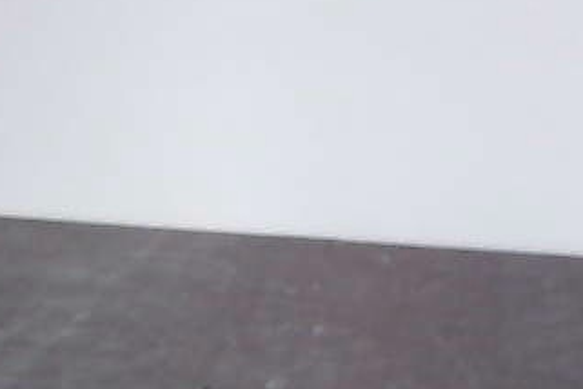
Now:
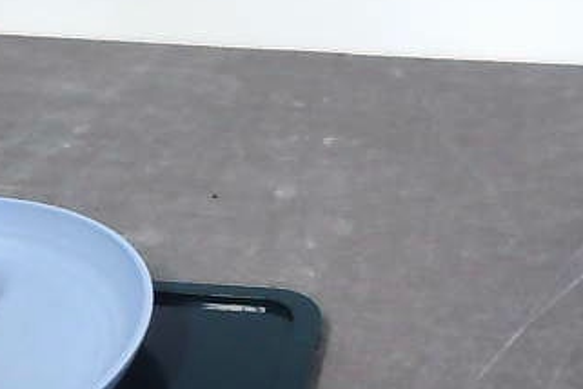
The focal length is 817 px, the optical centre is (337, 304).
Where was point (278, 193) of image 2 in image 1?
[268, 386]
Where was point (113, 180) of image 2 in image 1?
[109, 371]
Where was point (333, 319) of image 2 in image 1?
out of view
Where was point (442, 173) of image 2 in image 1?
[426, 366]
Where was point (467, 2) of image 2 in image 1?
[450, 197]
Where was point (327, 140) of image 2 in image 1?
[317, 330]
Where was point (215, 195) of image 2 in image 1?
[207, 388]
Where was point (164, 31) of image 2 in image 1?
[165, 217]
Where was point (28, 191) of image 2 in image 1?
[25, 383]
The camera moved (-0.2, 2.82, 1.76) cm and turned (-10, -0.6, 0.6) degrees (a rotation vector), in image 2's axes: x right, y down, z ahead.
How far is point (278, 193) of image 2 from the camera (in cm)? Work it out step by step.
In image 1: (268, 386)
Lens distortion: small
Without the rotation = (268, 386) rotated by (10, 0.6, -0.6) degrees = (277, 244)
Shift in y = 244 − 193 = 51 px
Pixels from centre = 244 − 304 = -60 px
Depth = (focal length × move down − pixels from centre × move ahead) / shift = (817 × 2.82 − (-60) × 1.76) / 51 = (2303.94 − (-105.6)) / 51 = 2409.54 / 51 = 47.2 cm
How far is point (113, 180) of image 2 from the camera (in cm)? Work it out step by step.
In image 1: (109, 371)
Lens distortion: small
Without the rotation = (109, 371) rotated by (10, 0.6, -0.6) degrees = (118, 230)
Shift in y = 230 − 180 = 50 px
Pixels from centre = 230 − 304 = -74 px
Depth = (focal length × move down − pixels from centre × move ahead) / shift = (817 × 2.82 − (-74) × 1.76) / 50 = (2303.94 − (-130.24)) / 50 = 2434.18 / 50 = 48.7 cm
